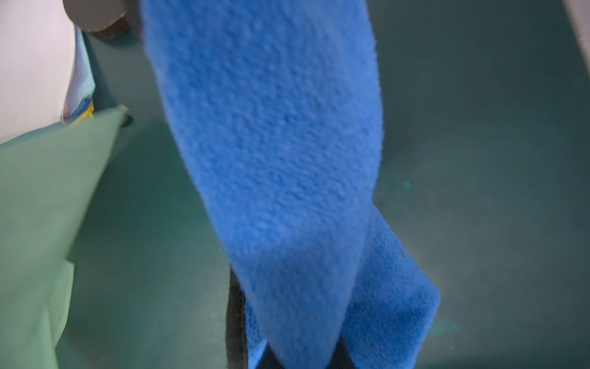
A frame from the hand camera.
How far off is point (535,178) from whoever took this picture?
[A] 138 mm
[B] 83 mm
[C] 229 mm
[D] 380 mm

[C]

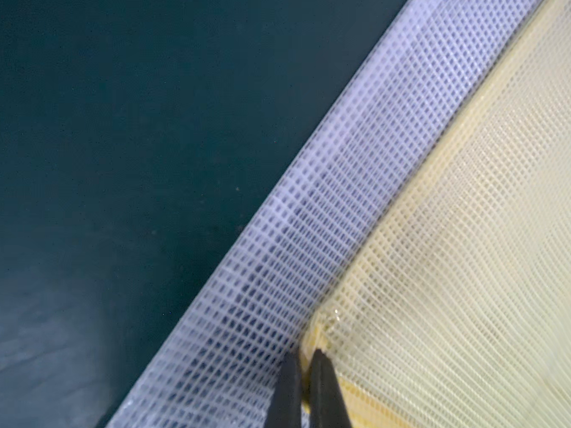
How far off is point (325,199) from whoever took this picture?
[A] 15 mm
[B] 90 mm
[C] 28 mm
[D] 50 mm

[B]

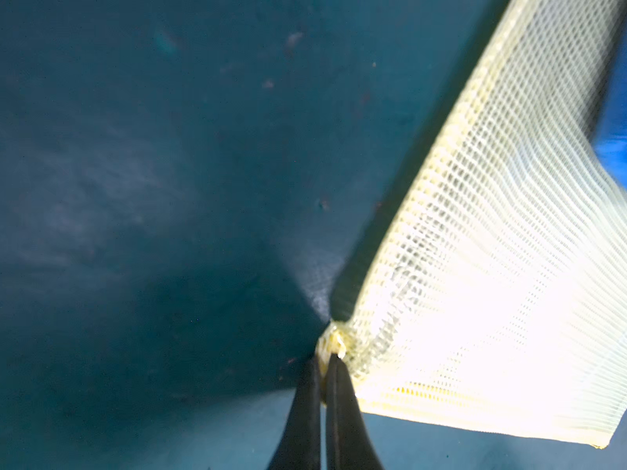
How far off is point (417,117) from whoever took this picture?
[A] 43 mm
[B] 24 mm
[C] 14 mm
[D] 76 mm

[D]

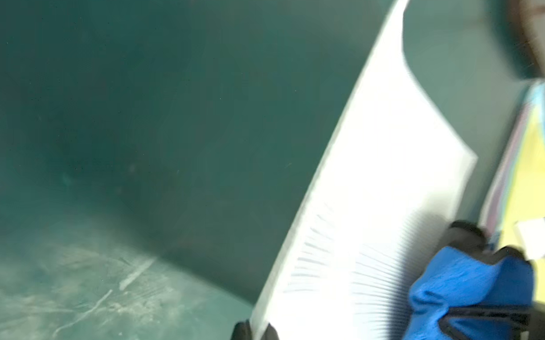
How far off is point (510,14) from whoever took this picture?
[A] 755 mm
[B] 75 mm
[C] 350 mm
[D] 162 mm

[C]

